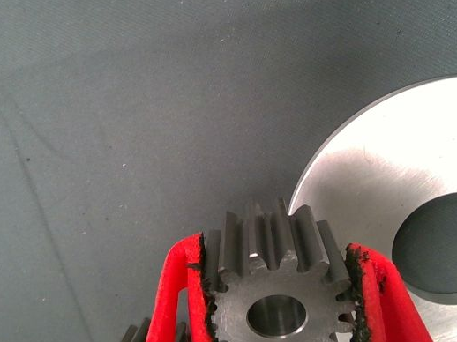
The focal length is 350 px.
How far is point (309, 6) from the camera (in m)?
0.129
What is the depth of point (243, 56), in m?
0.136
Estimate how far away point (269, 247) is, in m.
0.083
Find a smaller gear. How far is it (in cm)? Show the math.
Position in the image: (277, 308)
Endpoints: (214, 294), (347, 272)
Size in pixels = √((347 - 214)² + (294 - 272)²) = 135 px
Actual size ≈ 3.1 cm
Distance from the camera = focal length · actual size / size in pixels = 350 · 3.1 / 135 = 8.0 cm
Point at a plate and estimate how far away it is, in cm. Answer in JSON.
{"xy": [368, 173], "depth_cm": 13.5}
